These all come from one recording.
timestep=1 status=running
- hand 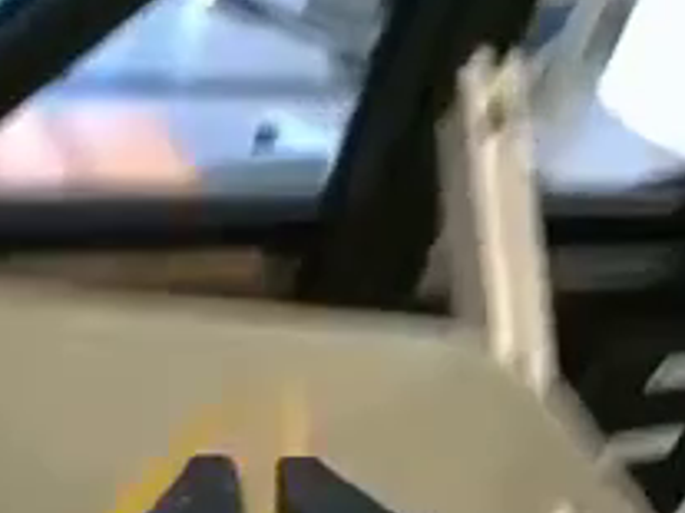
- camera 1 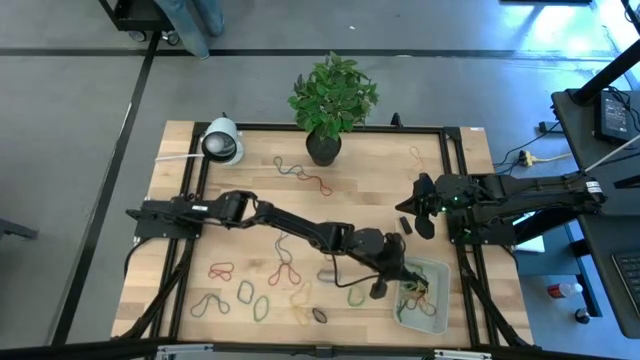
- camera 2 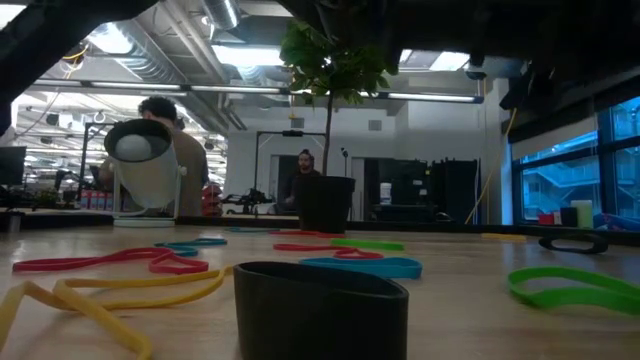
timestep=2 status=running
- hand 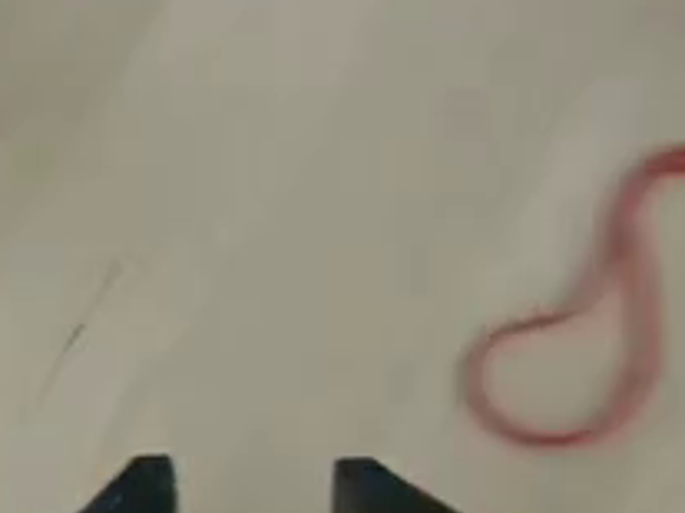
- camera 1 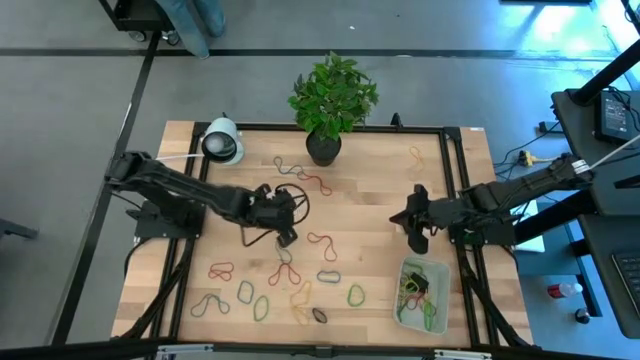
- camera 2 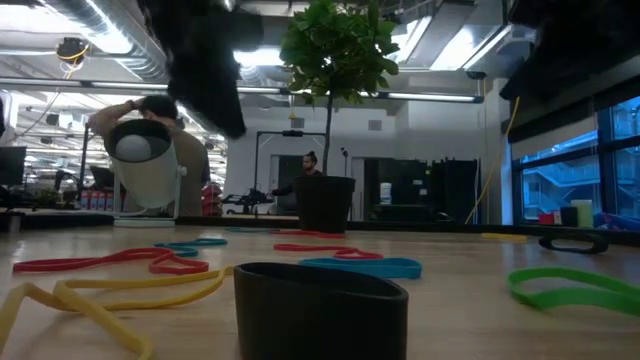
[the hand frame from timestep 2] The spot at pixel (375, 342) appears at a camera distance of 9 inches.
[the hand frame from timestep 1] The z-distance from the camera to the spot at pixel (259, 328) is 10 inches.
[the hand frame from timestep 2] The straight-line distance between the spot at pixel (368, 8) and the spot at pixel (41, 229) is 4 inches.
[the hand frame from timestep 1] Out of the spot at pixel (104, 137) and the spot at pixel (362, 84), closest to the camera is the spot at pixel (362, 84).
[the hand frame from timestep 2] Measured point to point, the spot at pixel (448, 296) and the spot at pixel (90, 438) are 3 inches apart.
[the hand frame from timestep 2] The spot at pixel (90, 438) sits 9 inches from the camera.
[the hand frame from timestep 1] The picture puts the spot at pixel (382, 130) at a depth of 14 inches.
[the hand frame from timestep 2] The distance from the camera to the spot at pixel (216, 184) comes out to 9 inches.
